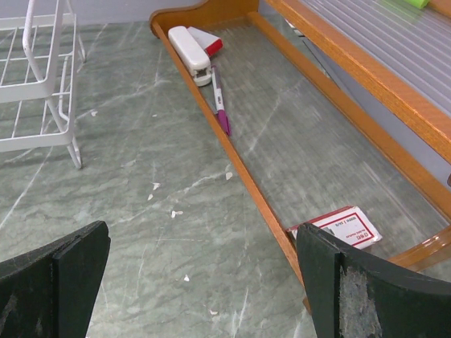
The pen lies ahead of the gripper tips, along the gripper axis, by 11.0 inches.
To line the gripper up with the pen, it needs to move 0.3 inches right.
